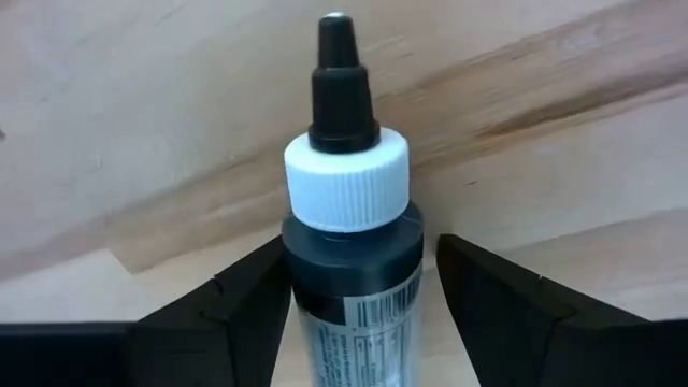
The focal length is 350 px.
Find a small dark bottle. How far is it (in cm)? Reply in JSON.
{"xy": [352, 227], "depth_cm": 7.0}
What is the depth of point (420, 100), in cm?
7.8
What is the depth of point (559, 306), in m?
0.062
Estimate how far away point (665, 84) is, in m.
0.074
